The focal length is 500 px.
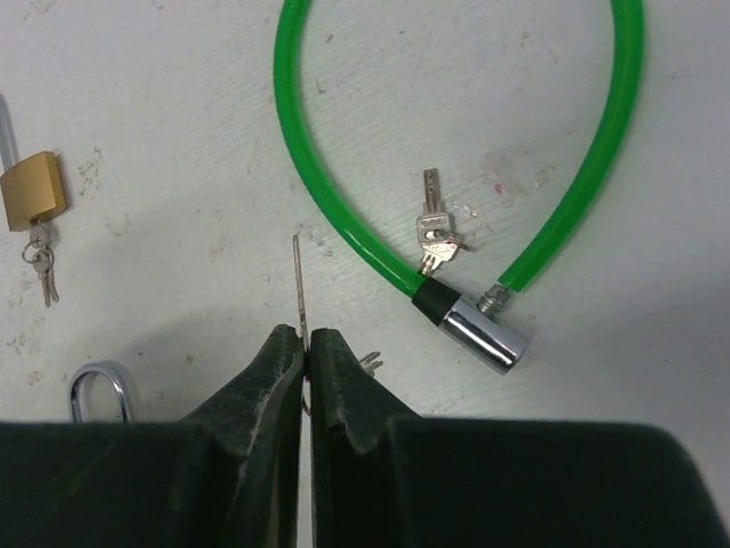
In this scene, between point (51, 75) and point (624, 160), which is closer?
point (624, 160)

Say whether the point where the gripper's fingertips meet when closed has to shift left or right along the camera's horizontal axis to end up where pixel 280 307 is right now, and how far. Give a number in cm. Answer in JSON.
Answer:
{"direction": "left", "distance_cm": 3.5}

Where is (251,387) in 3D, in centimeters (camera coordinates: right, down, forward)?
(-2.2, 2.1, 9.2)

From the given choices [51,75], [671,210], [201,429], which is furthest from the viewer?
[51,75]

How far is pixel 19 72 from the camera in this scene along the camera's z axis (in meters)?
0.37

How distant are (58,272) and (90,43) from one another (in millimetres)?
173

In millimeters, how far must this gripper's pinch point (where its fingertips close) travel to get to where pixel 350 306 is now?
139

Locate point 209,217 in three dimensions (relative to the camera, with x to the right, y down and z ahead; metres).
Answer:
(-0.102, -0.037, 0.315)

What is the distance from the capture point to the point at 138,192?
33.3cm

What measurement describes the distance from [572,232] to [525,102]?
69 millimetres

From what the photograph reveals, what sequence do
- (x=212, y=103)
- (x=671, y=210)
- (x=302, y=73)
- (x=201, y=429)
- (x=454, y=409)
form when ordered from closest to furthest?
(x=201, y=429), (x=671, y=210), (x=454, y=409), (x=302, y=73), (x=212, y=103)

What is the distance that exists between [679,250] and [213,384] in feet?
0.88

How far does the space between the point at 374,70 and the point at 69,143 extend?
242 millimetres

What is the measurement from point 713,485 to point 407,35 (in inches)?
10.32

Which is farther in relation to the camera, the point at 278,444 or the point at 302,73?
the point at 302,73

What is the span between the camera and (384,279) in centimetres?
28.0

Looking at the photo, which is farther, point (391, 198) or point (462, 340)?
point (391, 198)

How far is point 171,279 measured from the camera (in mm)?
326

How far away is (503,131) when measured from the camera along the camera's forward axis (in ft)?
0.85

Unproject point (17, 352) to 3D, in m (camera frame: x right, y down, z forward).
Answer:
(-0.286, 0.064, 0.378)

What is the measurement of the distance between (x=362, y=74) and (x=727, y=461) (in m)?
0.26

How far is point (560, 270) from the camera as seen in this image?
0.25 meters

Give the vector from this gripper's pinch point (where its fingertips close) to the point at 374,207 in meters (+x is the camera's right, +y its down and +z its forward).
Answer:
(0.023, -0.055, 0.132)

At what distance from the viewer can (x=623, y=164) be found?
0.794 feet

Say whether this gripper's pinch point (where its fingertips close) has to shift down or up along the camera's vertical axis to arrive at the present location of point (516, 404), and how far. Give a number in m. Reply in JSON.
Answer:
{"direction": "down", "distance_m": 0.048}

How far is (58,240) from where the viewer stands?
1.179ft

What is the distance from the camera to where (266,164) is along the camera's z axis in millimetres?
301
